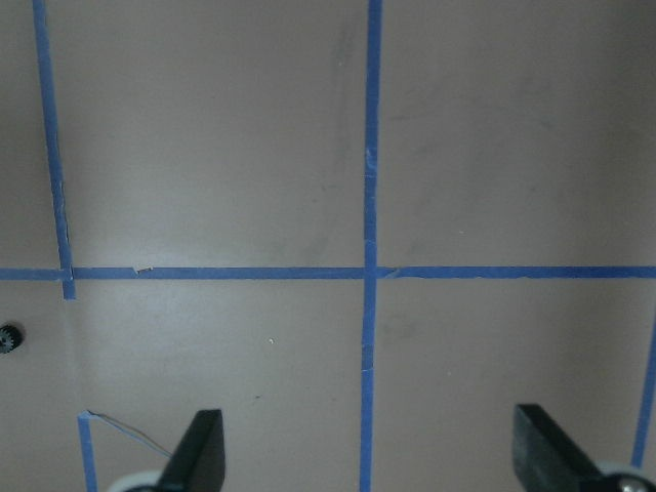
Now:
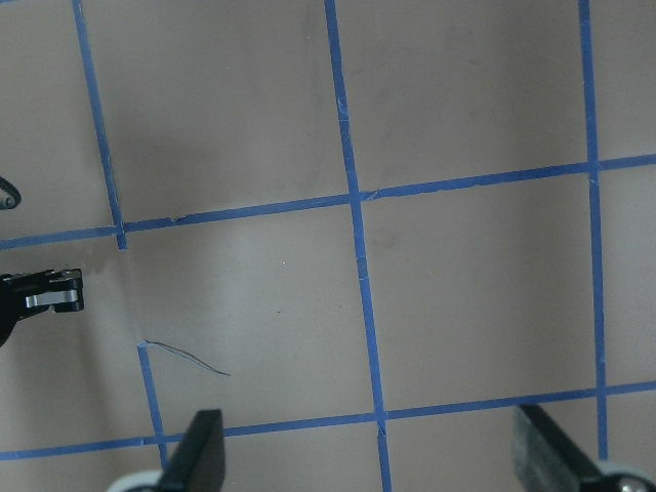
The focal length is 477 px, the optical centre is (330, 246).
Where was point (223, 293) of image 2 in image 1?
[191, 367]
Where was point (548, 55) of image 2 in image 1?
[640, 130]
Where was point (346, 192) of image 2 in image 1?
[361, 265]
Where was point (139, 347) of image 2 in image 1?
[80, 419]
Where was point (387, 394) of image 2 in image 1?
out of view
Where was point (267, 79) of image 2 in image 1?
[278, 111]
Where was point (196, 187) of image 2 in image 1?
[170, 234]
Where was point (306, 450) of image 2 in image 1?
out of view
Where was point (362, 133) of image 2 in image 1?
[391, 196]
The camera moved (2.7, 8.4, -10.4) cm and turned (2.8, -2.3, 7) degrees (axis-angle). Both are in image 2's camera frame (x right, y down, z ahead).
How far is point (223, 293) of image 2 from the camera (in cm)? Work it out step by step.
In image 1: (191, 367)
Lens distortion: small
Corrected for the turn = (191, 367) rotated by (-2.8, 2.3, -7) degrees = (227, 406)
Shift in y = 406 − 293 = 113 px
Pixels from centre = 406 − 246 = 160 px
Depth = (focal length × move down − pixels from centre × move ahead) ÷ shift = (477 × 8.4 − 160 × (-10.4)) ÷ 113 = (4006.8 − (-1664)) ÷ 113 = 5670.8 ÷ 113 = 50.2 cm
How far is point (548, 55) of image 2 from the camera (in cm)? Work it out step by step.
In image 1: (640, 130)
Lens distortion: small
Corrected for the turn = (640, 130) rotated by (-2.8, 2.3, -7) degrees = (648, 113)
Shift in x = 648 − 548 = 100 px
Pixels from centre = 648 − 330 = 318 px
Depth = (focal length × move right − pixels from centre × move ahead) ÷ shift = (477 × 2.7 − 318 × (-10.4)) ÷ 100 = (1287.9 − (-3307.2)) ÷ 100 = 4595.1 ÷ 100 = 46.0 cm
